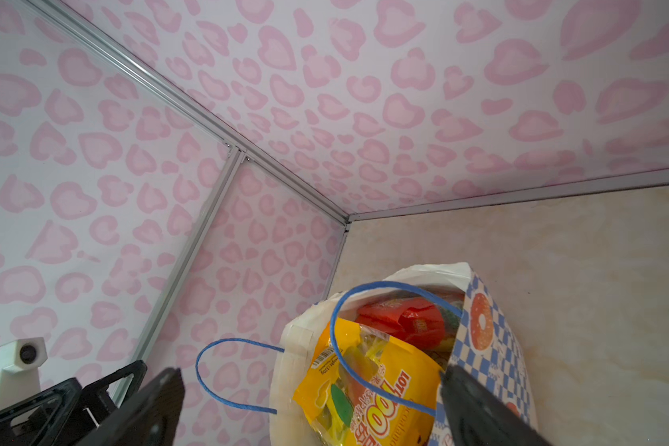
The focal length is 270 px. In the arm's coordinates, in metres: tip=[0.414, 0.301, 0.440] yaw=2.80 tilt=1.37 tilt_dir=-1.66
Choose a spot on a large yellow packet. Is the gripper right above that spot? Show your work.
Large yellow packet: pixel (372, 431)
Where the gripper would land: below the picture
Gap right in the picture ≈ -0.122 m
Gap up in the picture ≈ 0.021 m
Picture right, in the arm's axes = (cos(yaw), sin(yaw)) = (cos(2.80), sin(2.80)) = (-0.942, 0.335)
Picture up, in the arm's axes = (-sin(yaw), cos(yaw)) = (-0.335, -0.942)
Move = gap right × picture right + gap up × picture up = -0.122 × (-0.942, 0.335) + 0.021 × (-0.335, -0.942) = (0.108, -0.061) m
New position = tip + move = (0.414, 0.301) + (0.108, -0.061) = (0.522, 0.240) m
Distance to move = √(0.108² + (-0.061)²) = 0.124 m
Lined up (within 0.02 m)? 0.124 ≥ 0.02, so no
